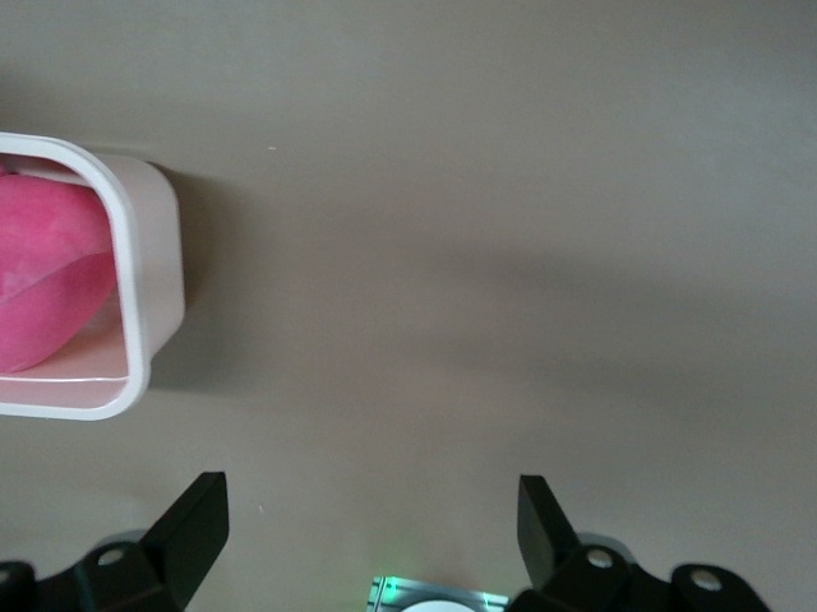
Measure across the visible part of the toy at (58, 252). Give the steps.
Real size ≈ 15.0 cm
Edge pixels: (58, 181), (58, 349)
Size in the image = 349 − 181 = 168 px
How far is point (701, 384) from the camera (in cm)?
57.1
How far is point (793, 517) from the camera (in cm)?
63.6
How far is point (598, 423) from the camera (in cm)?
59.0
